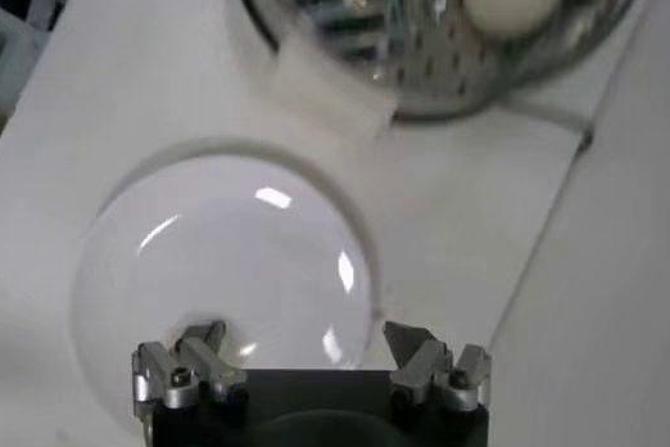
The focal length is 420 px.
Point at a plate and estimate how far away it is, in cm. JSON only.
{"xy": [222, 242], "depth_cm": 45.4}
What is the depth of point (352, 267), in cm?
45.8
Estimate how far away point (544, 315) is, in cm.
50.2
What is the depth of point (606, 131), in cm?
51.7
